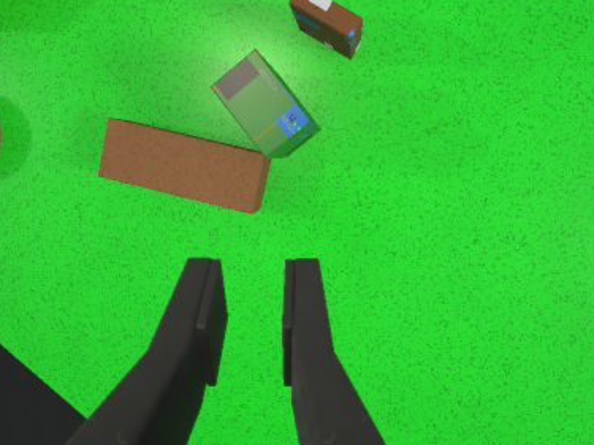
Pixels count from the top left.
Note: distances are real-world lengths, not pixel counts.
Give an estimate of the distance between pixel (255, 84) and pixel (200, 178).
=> 3.2 in
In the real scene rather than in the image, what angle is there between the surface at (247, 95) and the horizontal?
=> 0 deg
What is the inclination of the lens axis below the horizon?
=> 79 deg
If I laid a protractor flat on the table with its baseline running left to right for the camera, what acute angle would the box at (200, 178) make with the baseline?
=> 13 deg
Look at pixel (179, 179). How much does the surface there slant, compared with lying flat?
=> 0 deg
